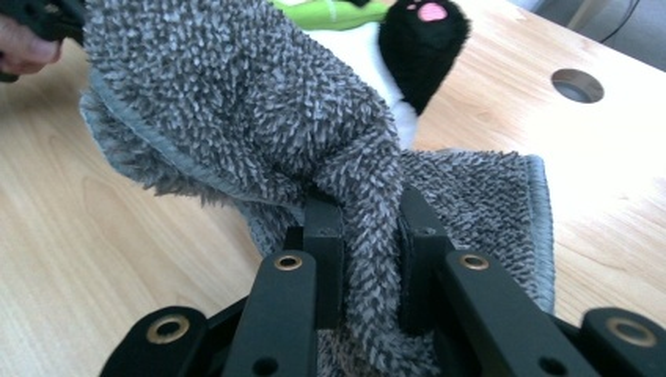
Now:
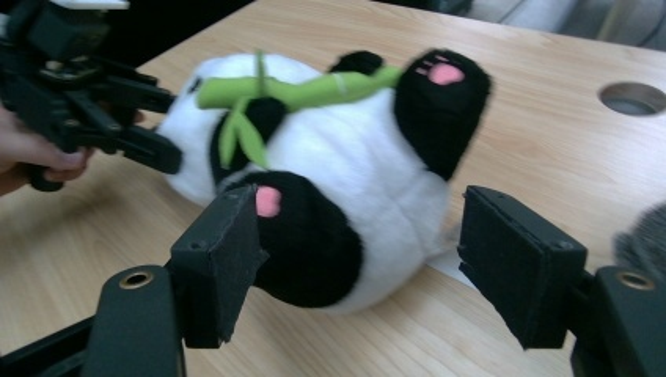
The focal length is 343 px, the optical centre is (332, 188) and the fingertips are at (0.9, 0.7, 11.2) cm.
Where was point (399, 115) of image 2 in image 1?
[384, 47]
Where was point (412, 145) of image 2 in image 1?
[393, 75]
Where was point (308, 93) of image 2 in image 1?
[301, 14]
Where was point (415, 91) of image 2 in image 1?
[404, 24]
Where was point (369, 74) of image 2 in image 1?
[360, 5]
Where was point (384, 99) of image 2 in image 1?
[370, 32]
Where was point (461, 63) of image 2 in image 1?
[446, 3]
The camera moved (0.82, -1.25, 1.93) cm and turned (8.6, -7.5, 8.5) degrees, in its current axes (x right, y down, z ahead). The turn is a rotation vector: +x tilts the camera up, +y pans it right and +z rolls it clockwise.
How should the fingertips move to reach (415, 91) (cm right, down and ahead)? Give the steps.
In image 1: (404, 24)
Lens distortion: small, but the point shifts too little to triangulate reliably
Depth: about 16.4 cm
Right of the camera = (x - centre x) * depth / focal length = (415 - 332) * 16.4 / 343 = 4.0 cm
Down from the camera = (y - centre y) * depth / focal length = (91 - 188) * 16.4 / 343 = -4.6 cm
Offset = (right, down, depth) - fingertips = (4.0, -4.6, 16.4) - (0.9, 0.7, 11.2) = (3.1, -5.3, 5.2) cm
Is that point where the fingertips would close? no
